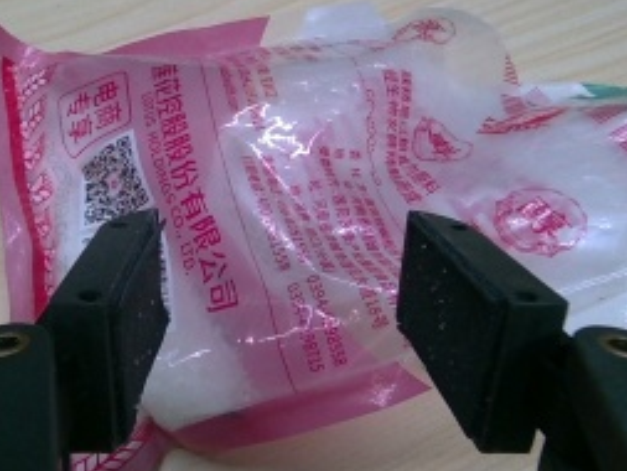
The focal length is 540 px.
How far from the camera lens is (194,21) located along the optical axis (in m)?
0.232

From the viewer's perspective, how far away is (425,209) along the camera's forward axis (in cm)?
14.3

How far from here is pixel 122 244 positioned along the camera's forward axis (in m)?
0.088

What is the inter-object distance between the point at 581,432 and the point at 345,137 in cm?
9.4

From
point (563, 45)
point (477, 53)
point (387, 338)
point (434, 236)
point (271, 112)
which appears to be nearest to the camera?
point (434, 236)

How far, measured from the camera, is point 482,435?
0.274 ft

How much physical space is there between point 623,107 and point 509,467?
4.05 inches

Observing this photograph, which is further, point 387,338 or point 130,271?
point 387,338

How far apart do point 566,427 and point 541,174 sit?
0.091m

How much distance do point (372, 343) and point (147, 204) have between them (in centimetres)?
6.6

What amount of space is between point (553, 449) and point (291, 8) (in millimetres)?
217

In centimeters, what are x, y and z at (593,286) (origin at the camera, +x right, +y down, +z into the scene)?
(6.0, 1.1, 12.4)

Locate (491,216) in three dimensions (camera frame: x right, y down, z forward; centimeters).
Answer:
(4.4, -0.5, 14.1)

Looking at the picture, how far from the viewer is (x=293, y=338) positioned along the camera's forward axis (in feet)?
0.400

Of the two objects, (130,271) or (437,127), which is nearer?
(130,271)

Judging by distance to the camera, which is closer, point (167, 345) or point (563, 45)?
point (167, 345)

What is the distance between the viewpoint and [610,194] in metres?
0.141

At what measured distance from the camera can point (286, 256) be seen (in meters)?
0.126

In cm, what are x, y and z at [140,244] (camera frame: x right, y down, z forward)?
(-3.0, 0.1, 8.9)

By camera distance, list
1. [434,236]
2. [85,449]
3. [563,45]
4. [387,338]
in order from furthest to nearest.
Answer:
[563,45] > [387,338] > [434,236] > [85,449]

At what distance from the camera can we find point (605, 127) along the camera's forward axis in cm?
15.7

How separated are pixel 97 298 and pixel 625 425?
0.216 ft

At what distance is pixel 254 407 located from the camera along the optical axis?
0.124m
